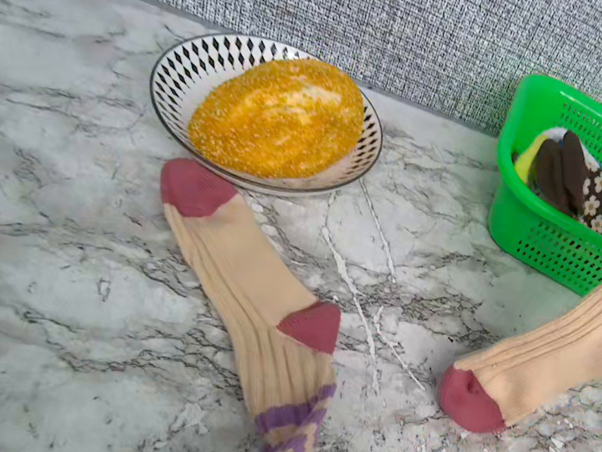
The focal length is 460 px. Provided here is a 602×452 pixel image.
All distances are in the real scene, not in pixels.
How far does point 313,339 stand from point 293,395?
0.172 ft

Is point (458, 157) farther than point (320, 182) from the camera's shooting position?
Yes

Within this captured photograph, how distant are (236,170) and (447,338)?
226 millimetres

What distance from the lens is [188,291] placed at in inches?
14.70

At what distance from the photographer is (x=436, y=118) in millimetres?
590

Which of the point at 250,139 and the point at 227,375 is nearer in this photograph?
the point at 227,375

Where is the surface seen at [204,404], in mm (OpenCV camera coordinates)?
(-58, 110, 324)

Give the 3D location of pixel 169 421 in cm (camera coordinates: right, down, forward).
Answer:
(-7.7, 11.5, 31.5)

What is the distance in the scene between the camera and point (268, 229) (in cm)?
42.3

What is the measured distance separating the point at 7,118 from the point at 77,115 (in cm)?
4.4

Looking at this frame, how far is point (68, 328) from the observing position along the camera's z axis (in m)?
0.345

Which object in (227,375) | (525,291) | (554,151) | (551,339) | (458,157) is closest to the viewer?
(551,339)

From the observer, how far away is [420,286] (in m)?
0.415

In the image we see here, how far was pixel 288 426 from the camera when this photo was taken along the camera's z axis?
0.293 metres

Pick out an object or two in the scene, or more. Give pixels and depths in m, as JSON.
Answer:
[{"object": "flat sock", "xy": [258, 311], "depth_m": 0.361}, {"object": "hanging sock", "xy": [551, 345], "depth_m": 0.276}]

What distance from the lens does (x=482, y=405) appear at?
31.7cm

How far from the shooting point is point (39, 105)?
0.460 metres

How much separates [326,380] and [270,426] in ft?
0.137
